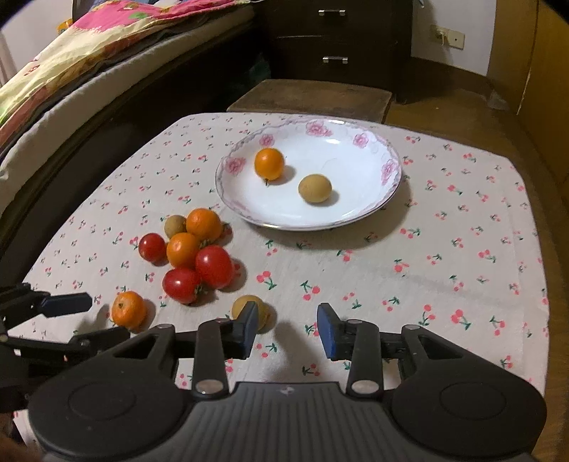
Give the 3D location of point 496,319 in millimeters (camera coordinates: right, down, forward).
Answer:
(171, 59, 159)

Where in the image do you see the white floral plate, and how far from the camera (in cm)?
(389, 171), 23.8 cm

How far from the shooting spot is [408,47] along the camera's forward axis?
0.653 m

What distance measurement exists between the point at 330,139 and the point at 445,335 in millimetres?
249

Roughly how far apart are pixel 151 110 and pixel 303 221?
0.470 m

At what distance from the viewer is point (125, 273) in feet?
0.777

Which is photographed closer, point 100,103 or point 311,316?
point 311,316

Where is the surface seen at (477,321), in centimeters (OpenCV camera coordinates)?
(15.0, 5.9, 16.3)

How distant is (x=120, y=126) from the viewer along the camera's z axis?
0.398m

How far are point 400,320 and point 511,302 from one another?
0.360 feet

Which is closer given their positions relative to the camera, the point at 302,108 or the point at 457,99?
the point at 302,108

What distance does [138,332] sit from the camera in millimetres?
198

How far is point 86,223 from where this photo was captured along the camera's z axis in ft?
0.952

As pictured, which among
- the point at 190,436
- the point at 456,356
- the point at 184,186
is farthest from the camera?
the point at 184,186

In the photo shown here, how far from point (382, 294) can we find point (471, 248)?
103mm

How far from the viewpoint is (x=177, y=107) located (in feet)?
1.758

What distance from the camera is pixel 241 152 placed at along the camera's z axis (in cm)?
28.9

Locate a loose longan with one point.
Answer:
(261, 309)

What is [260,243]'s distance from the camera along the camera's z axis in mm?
238
